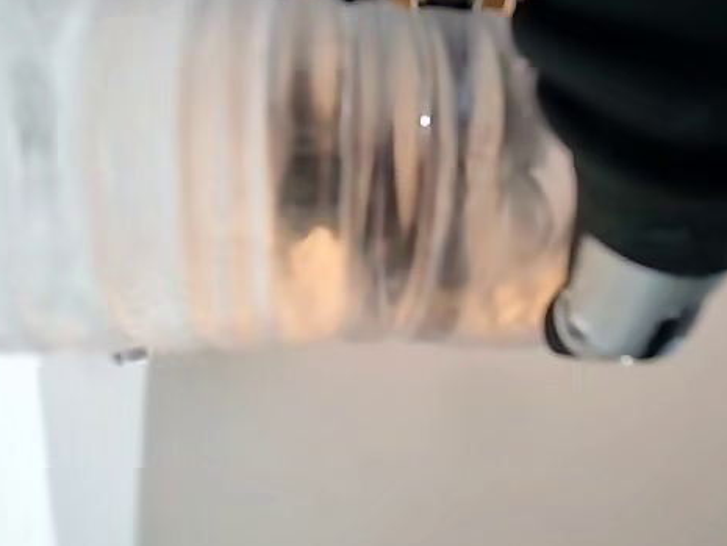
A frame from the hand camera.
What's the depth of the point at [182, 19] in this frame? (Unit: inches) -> 3.0 in
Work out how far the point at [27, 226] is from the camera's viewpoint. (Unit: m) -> 0.079 m
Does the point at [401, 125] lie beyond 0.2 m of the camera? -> no
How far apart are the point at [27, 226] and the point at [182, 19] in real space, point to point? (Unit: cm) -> 3.8 cm
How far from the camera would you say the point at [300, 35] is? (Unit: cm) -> 7.8 cm
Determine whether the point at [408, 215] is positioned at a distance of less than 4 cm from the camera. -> no
